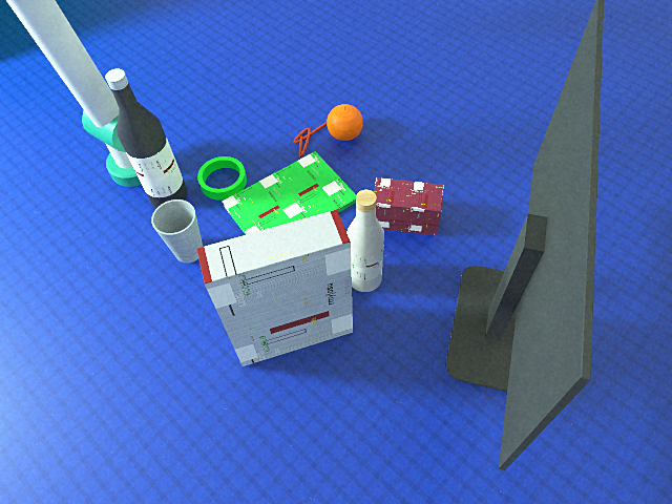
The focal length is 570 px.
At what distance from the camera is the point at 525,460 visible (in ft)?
2.783

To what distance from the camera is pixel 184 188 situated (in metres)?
1.128

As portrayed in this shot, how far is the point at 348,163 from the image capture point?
1.180 m

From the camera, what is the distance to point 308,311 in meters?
0.859

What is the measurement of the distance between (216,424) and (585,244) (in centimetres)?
62.1

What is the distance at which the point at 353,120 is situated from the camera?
116.2cm

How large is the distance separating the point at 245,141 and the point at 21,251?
488mm

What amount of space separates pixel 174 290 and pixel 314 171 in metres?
0.361

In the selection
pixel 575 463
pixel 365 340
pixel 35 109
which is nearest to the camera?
pixel 575 463

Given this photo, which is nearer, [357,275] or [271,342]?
[271,342]

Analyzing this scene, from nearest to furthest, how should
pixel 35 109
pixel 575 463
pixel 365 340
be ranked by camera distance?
pixel 575 463, pixel 365 340, pixel 35 109

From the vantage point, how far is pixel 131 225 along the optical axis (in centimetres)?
111.3

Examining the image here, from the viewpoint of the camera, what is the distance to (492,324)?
35.68 inches

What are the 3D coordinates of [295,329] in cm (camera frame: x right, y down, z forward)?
(-6.3, 12.1, 89.4)

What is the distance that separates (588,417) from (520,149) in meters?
0.557

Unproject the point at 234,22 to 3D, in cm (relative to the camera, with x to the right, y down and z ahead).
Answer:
(-25.8, -58.4, 145.2)

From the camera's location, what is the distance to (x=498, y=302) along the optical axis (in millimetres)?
866

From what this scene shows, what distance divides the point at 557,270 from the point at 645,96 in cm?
84.8

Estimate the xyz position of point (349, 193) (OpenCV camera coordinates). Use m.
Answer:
(0.026, -0.114, 1.120)

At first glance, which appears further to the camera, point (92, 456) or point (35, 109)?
point (35, 109)

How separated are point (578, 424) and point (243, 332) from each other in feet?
1.738

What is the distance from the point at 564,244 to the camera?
2.024 feet

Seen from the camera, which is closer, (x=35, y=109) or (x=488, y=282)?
(x=488, y=282)
